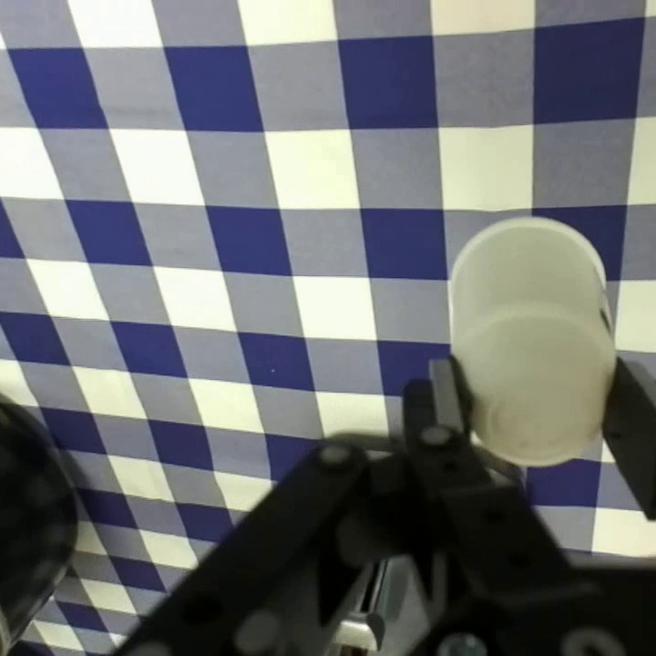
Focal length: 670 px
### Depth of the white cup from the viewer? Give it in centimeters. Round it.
15

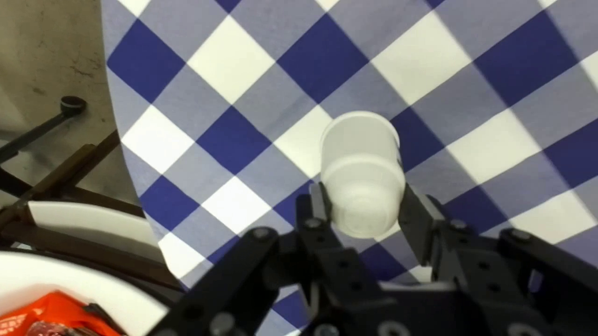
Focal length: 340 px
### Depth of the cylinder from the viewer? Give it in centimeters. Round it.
17

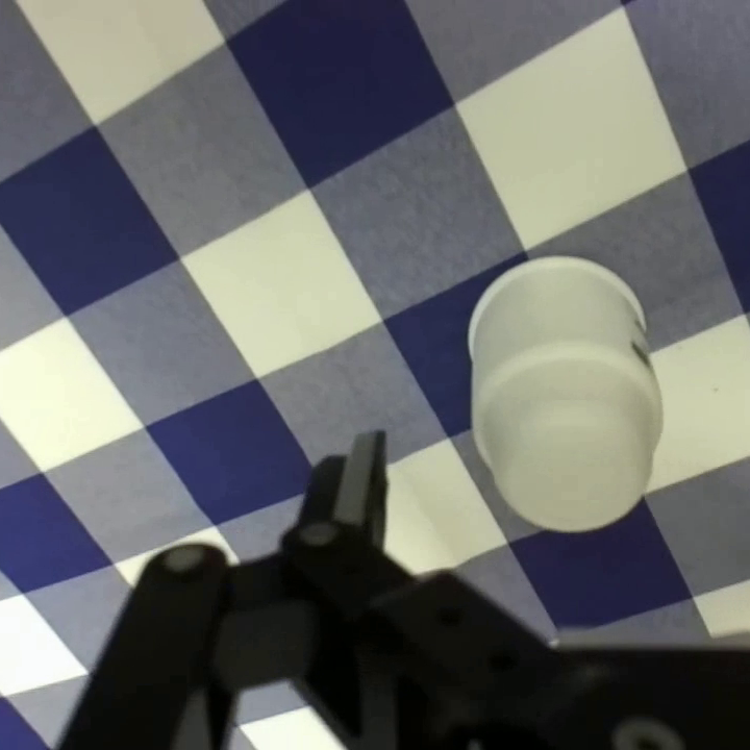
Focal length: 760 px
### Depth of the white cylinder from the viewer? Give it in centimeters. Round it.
15

